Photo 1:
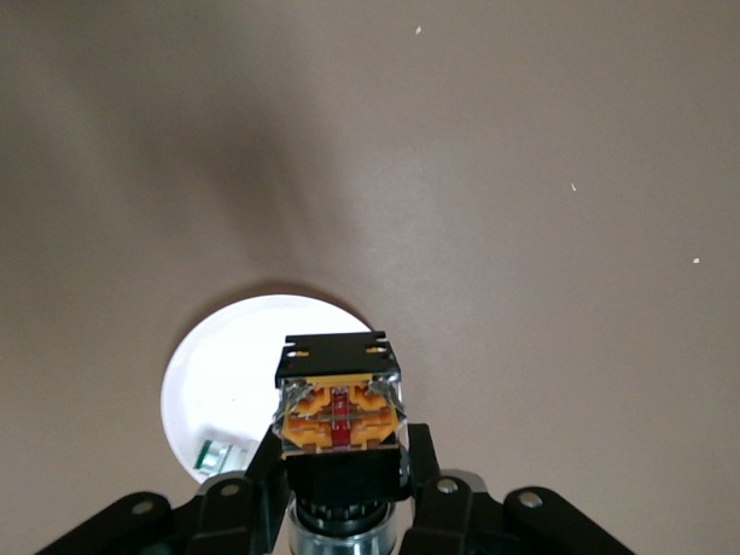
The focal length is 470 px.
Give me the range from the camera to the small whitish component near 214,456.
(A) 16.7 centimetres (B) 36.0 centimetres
B
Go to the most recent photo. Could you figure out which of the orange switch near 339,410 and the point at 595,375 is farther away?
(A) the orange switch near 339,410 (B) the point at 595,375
B
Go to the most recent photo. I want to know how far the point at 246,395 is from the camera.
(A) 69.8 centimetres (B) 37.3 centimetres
B
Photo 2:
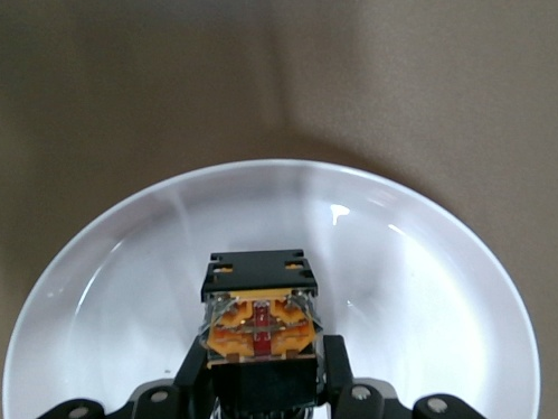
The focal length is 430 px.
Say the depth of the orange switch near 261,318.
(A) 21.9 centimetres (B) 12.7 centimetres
B
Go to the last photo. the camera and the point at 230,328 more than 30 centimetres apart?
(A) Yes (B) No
B
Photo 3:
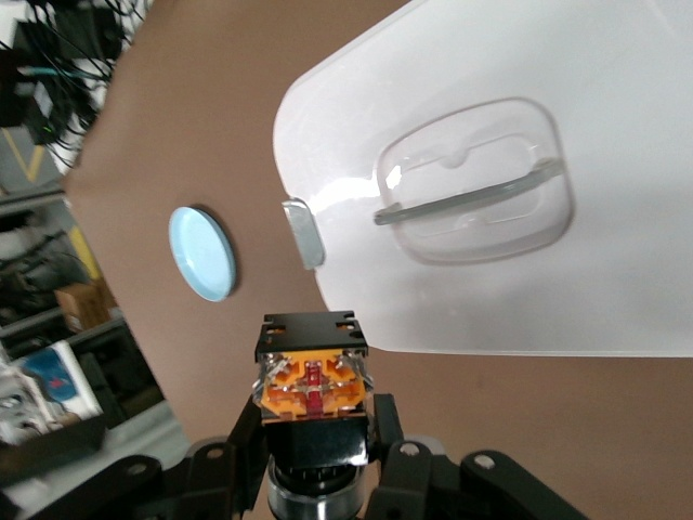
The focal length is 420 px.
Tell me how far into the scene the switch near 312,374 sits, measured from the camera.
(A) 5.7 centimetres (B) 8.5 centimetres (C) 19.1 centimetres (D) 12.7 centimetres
D
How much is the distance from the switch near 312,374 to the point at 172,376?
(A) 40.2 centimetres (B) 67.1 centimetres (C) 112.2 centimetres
C
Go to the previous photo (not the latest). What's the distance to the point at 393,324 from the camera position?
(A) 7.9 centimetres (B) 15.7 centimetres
B
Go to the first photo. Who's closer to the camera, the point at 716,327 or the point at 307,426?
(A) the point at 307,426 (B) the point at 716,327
A
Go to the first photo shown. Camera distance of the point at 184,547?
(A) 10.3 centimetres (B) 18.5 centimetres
A
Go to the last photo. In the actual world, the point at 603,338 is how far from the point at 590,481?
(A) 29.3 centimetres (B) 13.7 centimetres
A
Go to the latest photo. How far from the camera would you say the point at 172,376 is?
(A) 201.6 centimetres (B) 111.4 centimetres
B
